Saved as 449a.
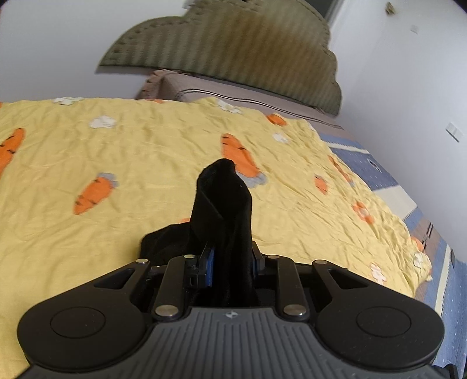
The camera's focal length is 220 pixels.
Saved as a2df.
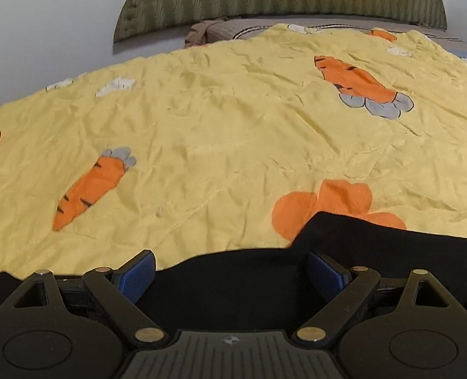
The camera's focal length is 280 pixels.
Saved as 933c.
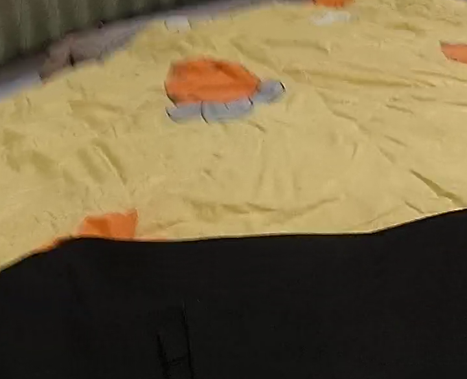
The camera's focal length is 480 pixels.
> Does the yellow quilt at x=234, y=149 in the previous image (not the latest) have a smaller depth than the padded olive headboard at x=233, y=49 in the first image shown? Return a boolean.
true
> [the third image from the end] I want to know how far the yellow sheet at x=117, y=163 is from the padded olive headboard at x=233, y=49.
45.4 inches
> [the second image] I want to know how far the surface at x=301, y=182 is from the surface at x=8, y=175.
12.1 inches
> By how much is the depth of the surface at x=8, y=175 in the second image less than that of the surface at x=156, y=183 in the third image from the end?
5.6 inches
